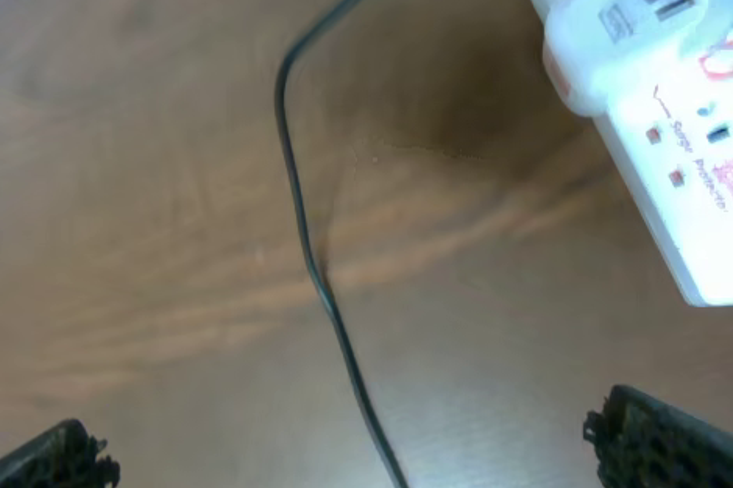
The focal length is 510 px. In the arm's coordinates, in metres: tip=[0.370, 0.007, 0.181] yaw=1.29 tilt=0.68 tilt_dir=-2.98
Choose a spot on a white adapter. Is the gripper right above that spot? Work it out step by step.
White adapter: pixel (623, 27)
Going straight down, the gripper lands at: (444, 385)
Gap right in the image ~ 0.084 m
Gap up in the image ~ 0.149 m
Image right, in the arm's axes = (cos(yaw), sin(yaw)) = (cos(1.29), sin(1.29)) = (0.277, 0.961)
Image up, in the arm's axes = (-sin(yaw), cos(yaw)) = (-0.961, 0.277)
Move = gap right * image right + gap up * image up = 0.084 * (0.277, 0.961) + 0.149 * (-0.961, 0.277) = (-0.120, 0.122) m
New position = tip + move = (0.370, 0.007) + (-0.120, 0.122) = (0.250, 0.129) m
Distance to move = sqrt((-0.120)**2 + 0.122**2) = 0.171 m
Lined up (within 0.02 m)? 0.171 >= 0.02, so no
